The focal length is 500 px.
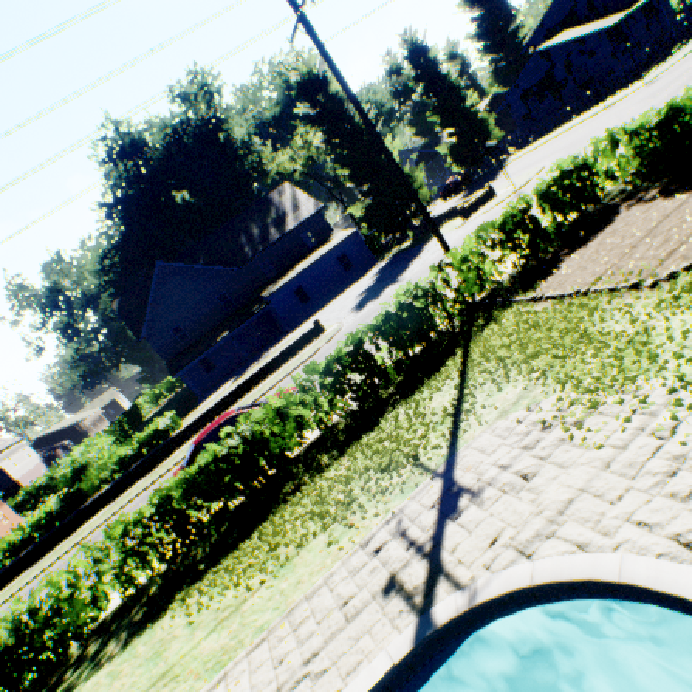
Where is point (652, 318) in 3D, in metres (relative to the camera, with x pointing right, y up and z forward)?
(5.07, 0.45, 7.81)

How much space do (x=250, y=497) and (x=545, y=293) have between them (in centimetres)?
917

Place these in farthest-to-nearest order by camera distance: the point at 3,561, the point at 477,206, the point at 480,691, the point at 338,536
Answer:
1. the point at 477,206
2. the point at 3,561
3. the point at 338,536
4. the point at 480,691

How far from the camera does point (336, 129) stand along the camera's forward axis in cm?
4058

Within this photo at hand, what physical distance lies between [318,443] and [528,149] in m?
42.2

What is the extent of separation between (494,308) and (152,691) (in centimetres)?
1122

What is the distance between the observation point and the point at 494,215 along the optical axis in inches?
1054

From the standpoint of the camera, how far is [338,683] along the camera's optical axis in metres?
5.49

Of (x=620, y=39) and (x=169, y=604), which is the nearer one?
(x=169, y=604)

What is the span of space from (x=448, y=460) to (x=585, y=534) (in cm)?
332

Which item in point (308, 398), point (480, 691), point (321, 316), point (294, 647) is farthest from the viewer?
point (321, 316)

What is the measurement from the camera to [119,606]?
12171mm

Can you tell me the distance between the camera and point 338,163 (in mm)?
39815

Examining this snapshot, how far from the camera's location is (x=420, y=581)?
6069mm

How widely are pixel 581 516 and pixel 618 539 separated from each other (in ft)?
1.94

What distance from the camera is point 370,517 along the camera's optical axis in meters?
8.25

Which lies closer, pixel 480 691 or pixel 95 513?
pixel 480 691

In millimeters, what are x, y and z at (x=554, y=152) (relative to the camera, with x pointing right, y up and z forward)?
(14081, 12786, 33283)

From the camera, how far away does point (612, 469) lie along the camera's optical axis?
219 inches

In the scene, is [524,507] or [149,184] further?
[149,184]

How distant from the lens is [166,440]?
27.3 metres

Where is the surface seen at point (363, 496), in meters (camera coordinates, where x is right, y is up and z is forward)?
(0.35, -2.85, 9.11)

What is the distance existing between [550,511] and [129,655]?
8941mm
